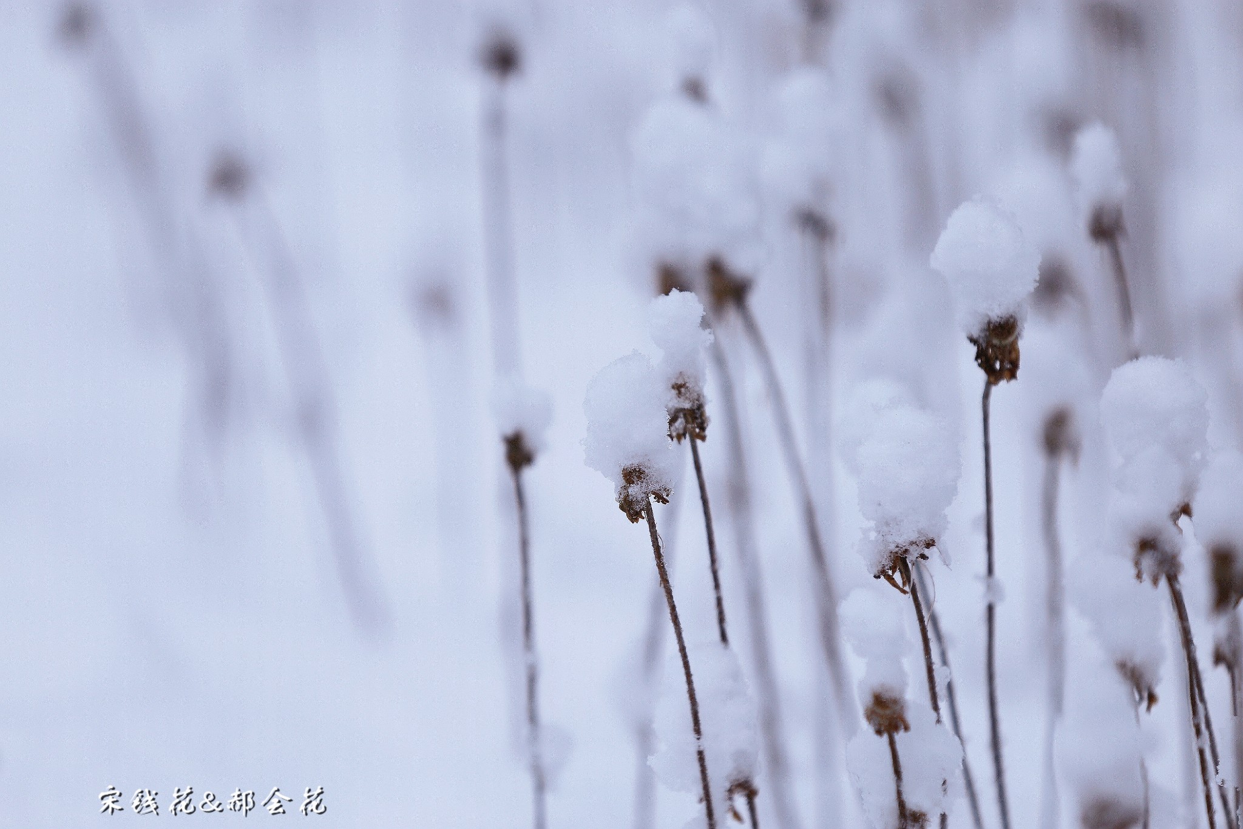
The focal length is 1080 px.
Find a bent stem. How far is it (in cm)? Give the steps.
Position in the image: (808, 515)
Endpoints: (745, 302), (853, 724)
Size in pixels = sqrt((853 - 745)**2 + (724 - 302)**2) = 436 px
Physical size ~ 13.7 cm
Depth = focal length * physical size / size in pixels = 1080 * 13.7 / 436 = 33.9 cm
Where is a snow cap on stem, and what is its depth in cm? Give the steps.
Position in the image: (901, 478)
Endpoints: (896, 399), (904, 588)
Size in pixels = sqrt((904 - 896)**2 + (588 - 399)**2) = 189 px
Physical size ~ 3.9 cm
Depth = focal length * physical size / size in pixels = 1080 * 3.9 / 189 = 22.3 cm
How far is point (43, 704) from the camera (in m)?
0.429
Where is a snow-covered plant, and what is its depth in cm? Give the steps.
Position in the image: (1103, 205)
Endpoints: (1088, 126), (1132, 354)
Size in pixels = sqrt((1132 - 1088)**2 + (354 - 126)**2) = 232 px
Physical size ~ 6.4 cm
Depth = focal length * physical size / size in pixels = 1080 * 6.4 / 232 = 29.8 cm
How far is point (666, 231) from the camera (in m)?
0.334
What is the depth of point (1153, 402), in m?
0.230
